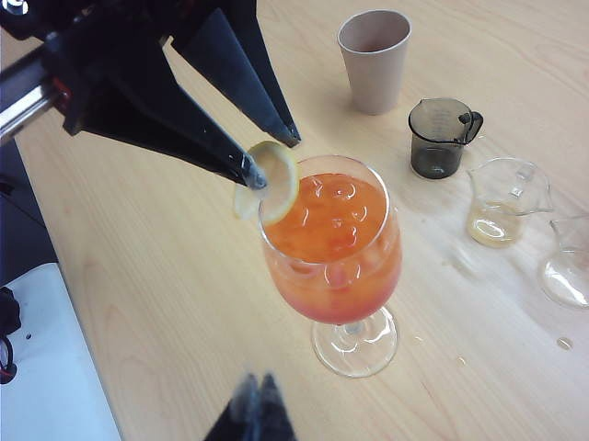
Input: Give the along-axis distance from the fingertip plane to the lemon slice. Measure in centimeters.
Output: 13.6 centimeters
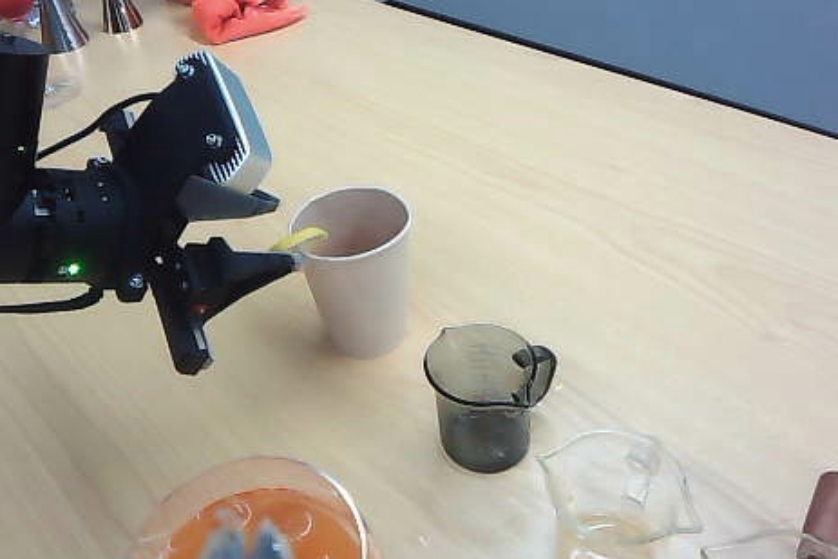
Input: Give the along-axis distance from the fingertip plane to the off-white tapered paper cup. Measure in centimeters.
Output: 33.9 centimeters
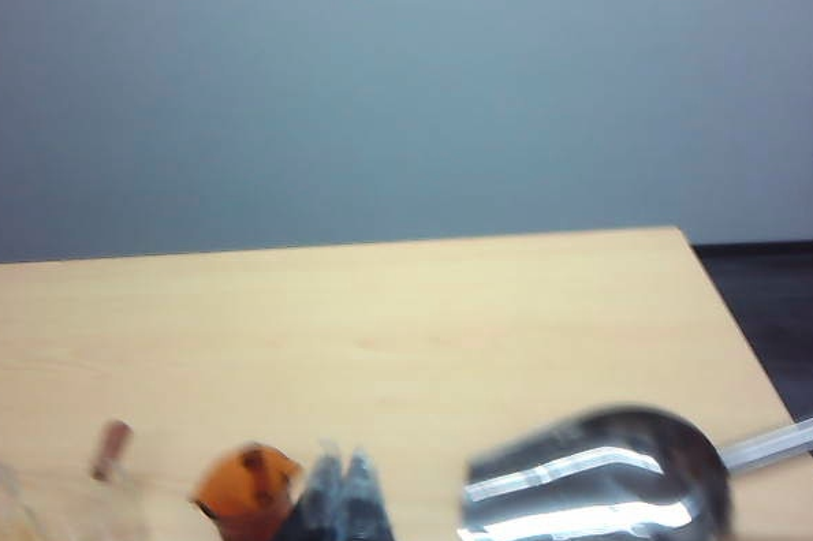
Input: Give the along-axis distance from the fingertip plane to the steel scoop. Measure in centimeters.
Output: 20.2 centimeters
